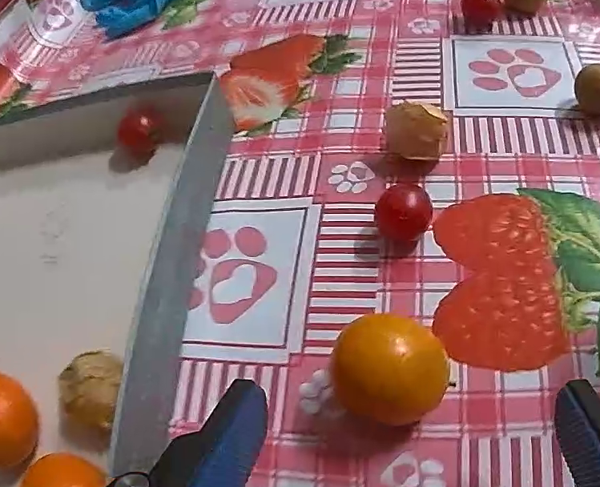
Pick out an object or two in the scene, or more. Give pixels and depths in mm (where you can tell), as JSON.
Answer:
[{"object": "worktop", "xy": [565, 478]}, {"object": "orange", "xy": [390, 367], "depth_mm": 130}, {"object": "tray", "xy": [162, 287], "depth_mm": 170}]

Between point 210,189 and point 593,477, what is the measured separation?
18.5cm

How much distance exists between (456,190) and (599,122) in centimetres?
8.4

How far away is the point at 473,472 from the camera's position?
0.439 feet

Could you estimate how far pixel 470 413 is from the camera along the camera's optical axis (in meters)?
0.14

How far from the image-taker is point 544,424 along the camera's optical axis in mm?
135

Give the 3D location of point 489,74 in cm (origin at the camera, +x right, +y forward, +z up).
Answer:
(9.4, 23.1, 8.8)

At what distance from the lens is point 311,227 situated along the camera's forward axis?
201 millimetres

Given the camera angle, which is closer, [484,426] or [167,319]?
[484,426]

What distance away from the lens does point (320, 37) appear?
0.28 metres

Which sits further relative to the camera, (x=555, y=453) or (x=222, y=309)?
(x=222, y=309)

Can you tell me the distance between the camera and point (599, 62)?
22.2cm

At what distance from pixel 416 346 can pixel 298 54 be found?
20.2 cm

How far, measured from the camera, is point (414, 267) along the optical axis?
0.588 ft

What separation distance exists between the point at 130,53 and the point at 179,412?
26.6cm

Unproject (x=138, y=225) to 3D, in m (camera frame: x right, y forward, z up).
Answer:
(-0.076, 0.222, 0.008)

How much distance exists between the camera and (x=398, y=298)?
6.84 inches

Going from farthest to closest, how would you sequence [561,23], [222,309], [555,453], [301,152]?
[561,23] → [301,152] → [222,309] → [555,453]
